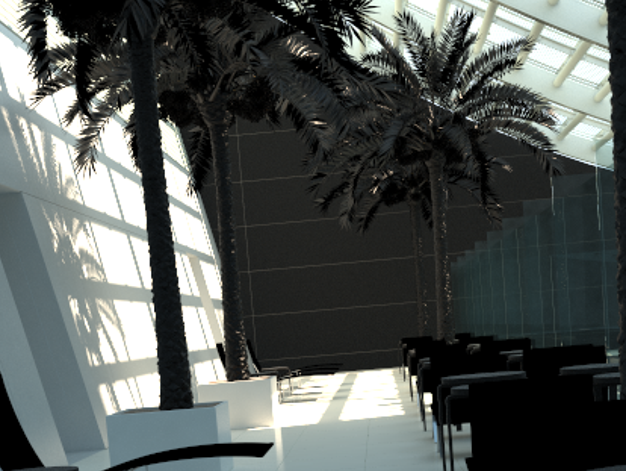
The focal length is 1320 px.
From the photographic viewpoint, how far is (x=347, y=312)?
1451 inches

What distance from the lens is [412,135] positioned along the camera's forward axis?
27.8 meters

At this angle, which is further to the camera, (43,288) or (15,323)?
(43,288)

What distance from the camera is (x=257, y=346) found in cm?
3690

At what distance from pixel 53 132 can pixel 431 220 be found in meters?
17.4

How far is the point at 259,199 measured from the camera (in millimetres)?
37177

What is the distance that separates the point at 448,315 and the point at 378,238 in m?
11.7

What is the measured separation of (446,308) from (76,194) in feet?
27.7

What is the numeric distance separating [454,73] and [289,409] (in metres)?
8.33

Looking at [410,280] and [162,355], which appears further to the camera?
[410,280]

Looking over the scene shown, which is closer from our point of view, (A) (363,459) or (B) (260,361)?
(A) (363,459)

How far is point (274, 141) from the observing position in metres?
37.2

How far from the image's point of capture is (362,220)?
35787mm

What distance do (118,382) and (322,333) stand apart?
1888cm

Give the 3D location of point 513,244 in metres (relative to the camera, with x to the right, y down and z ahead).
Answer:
(2.99, 0.16, 20.09)

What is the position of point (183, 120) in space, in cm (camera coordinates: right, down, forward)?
(-177, -153, 1860)

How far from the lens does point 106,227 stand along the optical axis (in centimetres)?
2128

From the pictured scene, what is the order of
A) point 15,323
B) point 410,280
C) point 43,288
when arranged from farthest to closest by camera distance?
point 410,280
point 43,288
point 15,323

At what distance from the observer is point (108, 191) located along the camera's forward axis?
2254 cm

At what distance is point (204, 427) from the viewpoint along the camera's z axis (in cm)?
1167

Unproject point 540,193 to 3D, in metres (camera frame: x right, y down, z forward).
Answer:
(6.17, -1.08, 36.81)

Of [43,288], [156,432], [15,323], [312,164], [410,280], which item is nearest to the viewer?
[156,432]

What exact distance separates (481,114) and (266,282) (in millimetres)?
13368
